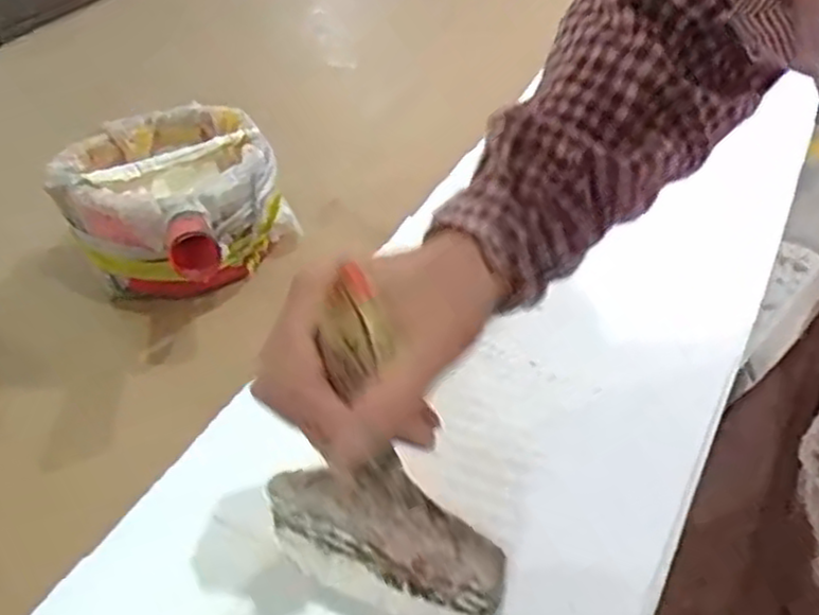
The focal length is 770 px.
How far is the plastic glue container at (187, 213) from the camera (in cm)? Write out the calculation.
Edges: (71, 230), (276, 159)
Actual size ≈ 20.1 cm
Size in pixels = √((276 − 71)² + (230 − 159)²) = 217 px
Depth = focal length × actual size ÷ size in pixels = 770 × 20.1 ÷ 217 = 71.3 cm
